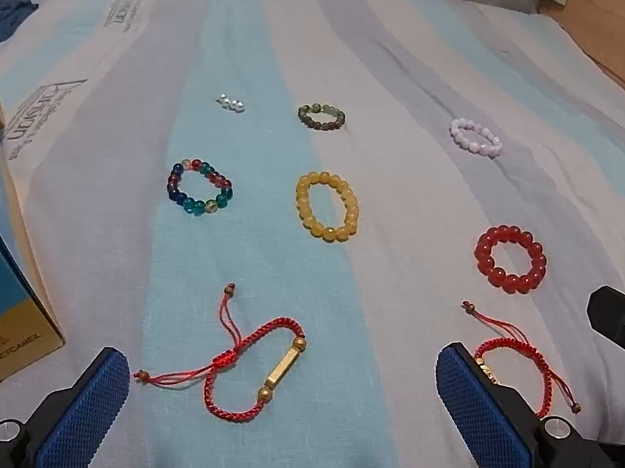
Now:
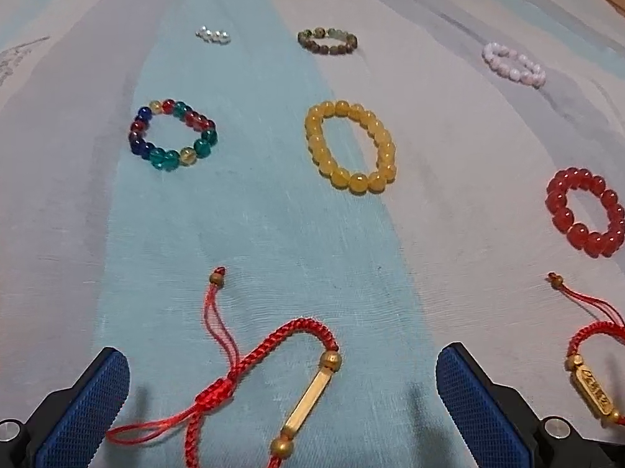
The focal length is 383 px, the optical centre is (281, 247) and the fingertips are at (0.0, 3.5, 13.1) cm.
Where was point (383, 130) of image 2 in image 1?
[352, 196]
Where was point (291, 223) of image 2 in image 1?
[278, 259]
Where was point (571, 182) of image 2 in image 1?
[500, 236]
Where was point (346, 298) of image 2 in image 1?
[311, 309]
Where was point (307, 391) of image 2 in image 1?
[282, 359]
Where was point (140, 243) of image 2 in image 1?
[174, 264]
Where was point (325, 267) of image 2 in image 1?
[299, 288]
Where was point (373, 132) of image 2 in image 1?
[345, 197]
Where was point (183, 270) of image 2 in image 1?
[204, 284]
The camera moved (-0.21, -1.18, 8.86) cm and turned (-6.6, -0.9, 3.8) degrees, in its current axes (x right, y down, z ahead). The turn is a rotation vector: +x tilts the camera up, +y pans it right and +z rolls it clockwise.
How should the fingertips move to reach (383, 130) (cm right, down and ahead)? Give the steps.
Same point in image 1: (352, 196)
Lens distortion: too large to triangulate
Estimated depth ≈ 21.9 cm
Right of the camera ≈ 6.2 cm
Down from the camera ≈ -7.2 cm
Offset = (right, down, depth) - fingertips = (6.2, -7.2, 21.9) - (0.0, 3.5, 13.1) = (6.2, -10.7, 8.8) cm
Between the fingers? no
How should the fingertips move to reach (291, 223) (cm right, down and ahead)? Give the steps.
Same point in image 1: (278, 259)
Lens distortion: small
Corrected for the turn = (278, 259) rotated by (6.6, 0.9, -3.8) degrees = (283, 215)
Disparity in x = 283 - 291 = -8 px, too small to triangulate
Estimated depth ≈ 18.5 cm
Right of the camera = (x - centre x) · depth / focal length = (291 - 281) · 18.5 / 383 = 0.5 cm
Down from the camera = (y - centre y) · depth / focal length = (223 - 247) · 18.5 / 383 = -1.2 cm
Offset = (right, down, depth) - fingertips = (0.5, -1.2, 18.5) - (0.0, 3.5, 13.1) = (0.5, -4.7, 5.4) cm
Between the fingers? no
